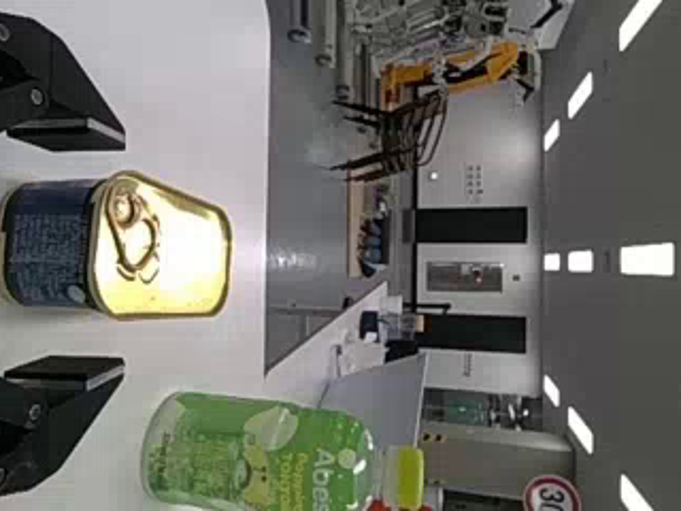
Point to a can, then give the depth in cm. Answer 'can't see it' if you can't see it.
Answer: (115, 248), 16 centimeters
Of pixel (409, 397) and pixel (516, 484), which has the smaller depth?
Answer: Pixel (409, 397).
